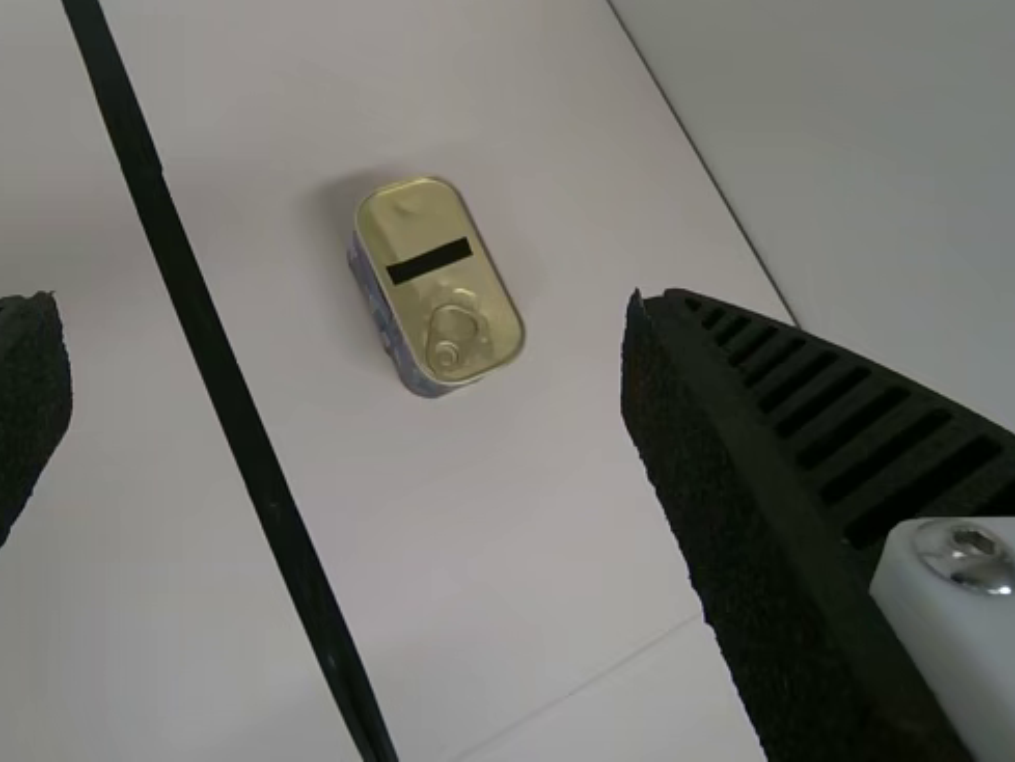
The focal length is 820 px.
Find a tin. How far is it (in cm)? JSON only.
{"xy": [441, 306], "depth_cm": 38.1}
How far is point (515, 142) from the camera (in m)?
0.48
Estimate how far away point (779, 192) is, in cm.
45.5
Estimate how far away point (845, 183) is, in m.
0.41
